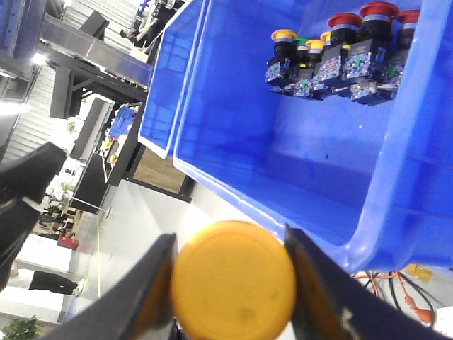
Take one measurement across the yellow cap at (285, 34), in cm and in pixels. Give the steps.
Actual span ≈ 3.8 cm
Edge pixels: (271, 35), (296, 34)
Span in pixels = sqrt((296 - 271)^2 + (35 - 34)^2) = 25 px
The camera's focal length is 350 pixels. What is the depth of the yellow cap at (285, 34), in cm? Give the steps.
Distance from the camera = focal length * actual span / span in pixels = 350 * 3.8 / 25 = 53.2 cm
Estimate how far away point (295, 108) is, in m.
0.552
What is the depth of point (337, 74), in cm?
38.9
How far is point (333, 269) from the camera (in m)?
0.086
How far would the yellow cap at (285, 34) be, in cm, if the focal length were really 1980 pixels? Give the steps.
Distance from the camera = focal length * actual span / span in pixels = 1980 * 3.8 / 25 = 301.0 cm
